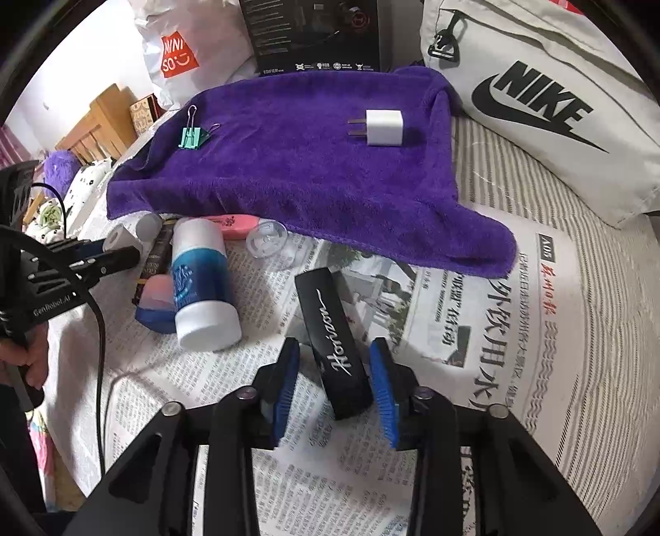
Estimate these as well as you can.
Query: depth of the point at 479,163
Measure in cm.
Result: Its depth is about 17.9 cm.
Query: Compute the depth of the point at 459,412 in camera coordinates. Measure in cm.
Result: The depth is 6.6 cm.
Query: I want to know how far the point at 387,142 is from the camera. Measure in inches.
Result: It's roughly 7.1 in from the lens.
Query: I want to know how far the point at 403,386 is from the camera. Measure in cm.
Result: About 7.9 cm.
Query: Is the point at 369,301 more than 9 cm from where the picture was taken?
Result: Yes
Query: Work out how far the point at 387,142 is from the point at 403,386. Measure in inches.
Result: Around 7.1 in.
